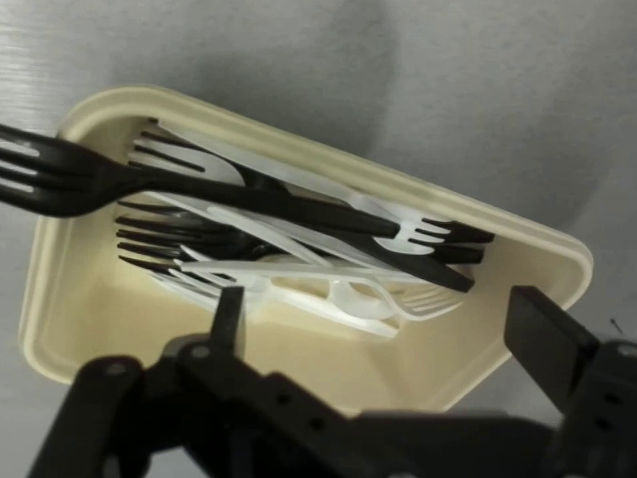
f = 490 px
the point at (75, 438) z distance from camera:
84mm
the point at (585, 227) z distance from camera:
268mm
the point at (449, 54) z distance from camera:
192mm
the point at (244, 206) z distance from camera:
168mm
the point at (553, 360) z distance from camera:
138mm
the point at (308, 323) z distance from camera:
256mm
